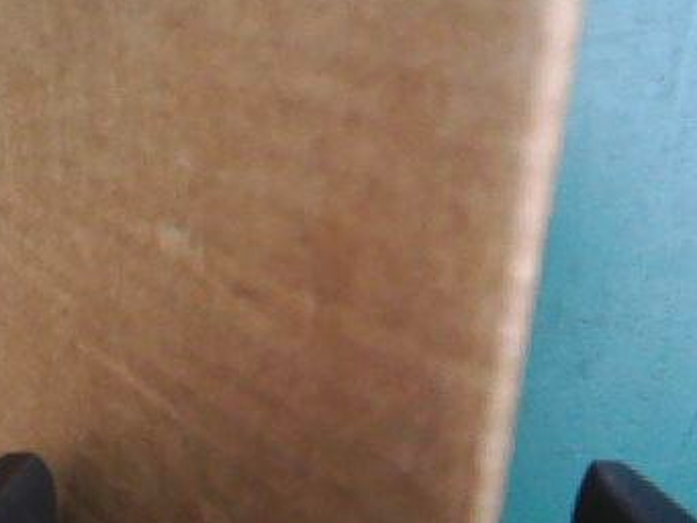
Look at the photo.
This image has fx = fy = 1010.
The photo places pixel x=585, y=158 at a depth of 0.176 m.
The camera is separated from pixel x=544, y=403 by 0.188 m.
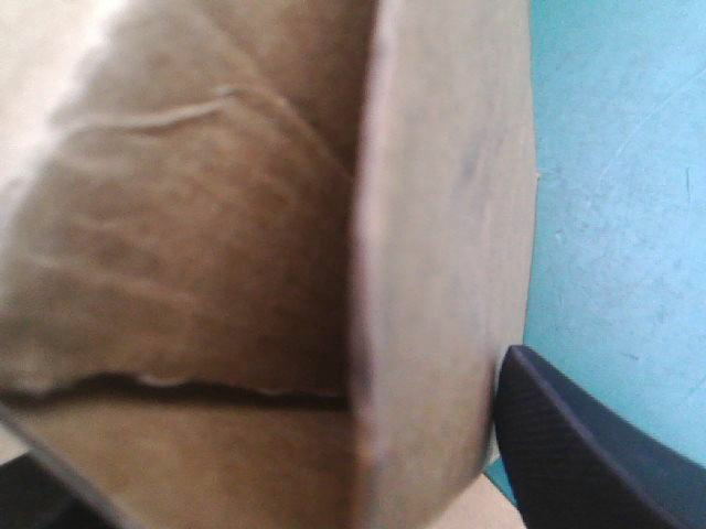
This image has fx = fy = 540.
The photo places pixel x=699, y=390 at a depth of 0.185 m.
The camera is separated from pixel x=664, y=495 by 0.067 m.
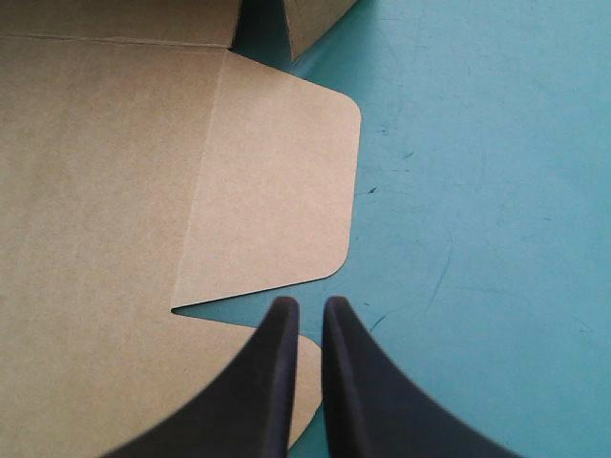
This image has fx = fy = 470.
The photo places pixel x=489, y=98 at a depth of 0.305 m.
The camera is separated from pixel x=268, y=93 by 0.313 m.
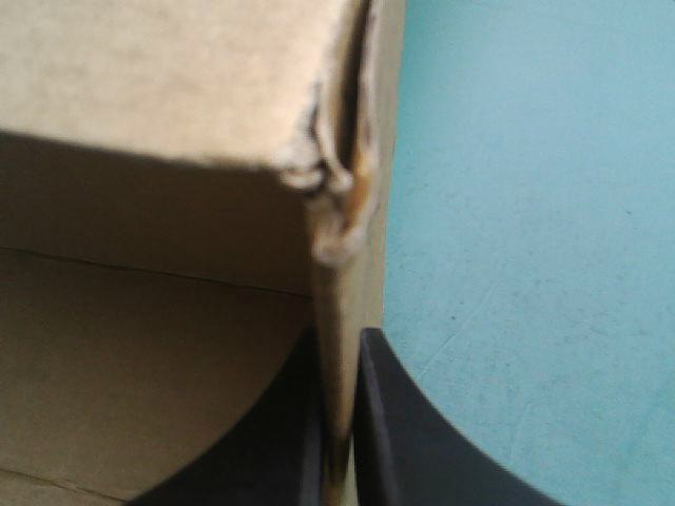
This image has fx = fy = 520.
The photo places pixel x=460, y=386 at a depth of 0.235 m.
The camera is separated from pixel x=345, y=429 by 0.099 m.
